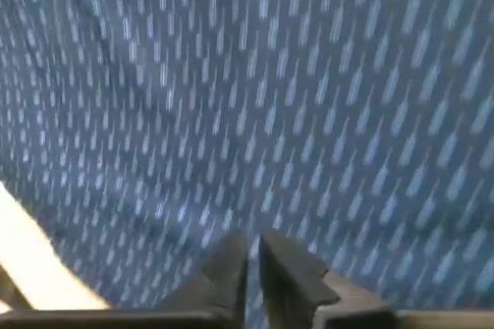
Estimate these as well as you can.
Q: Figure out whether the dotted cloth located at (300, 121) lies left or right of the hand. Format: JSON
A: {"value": "right"}
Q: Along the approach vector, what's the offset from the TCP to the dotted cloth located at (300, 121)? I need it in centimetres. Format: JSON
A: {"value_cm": 7.6}
